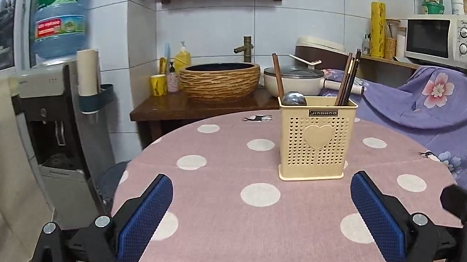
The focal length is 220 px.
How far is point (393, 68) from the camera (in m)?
1.24
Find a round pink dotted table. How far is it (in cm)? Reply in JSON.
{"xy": [227, 214], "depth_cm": 33.2}
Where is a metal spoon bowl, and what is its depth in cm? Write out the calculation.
Location: (294, 99)
Edge pixels: (281, 98), (305, 98)
Size in the image = 305 − 281 = 24 px
Physical size ≈ 4.5 cm
Distance = focal length × physical size ÷ size in the image = 220 × 4.5 ÷ 24 = 41.2 cm
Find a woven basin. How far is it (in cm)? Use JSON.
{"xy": [220, 81], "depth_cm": 88.6}
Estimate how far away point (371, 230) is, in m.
0.08
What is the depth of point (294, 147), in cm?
40.6
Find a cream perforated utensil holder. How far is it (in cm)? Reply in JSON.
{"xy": [316, 142], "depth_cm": 39.8}
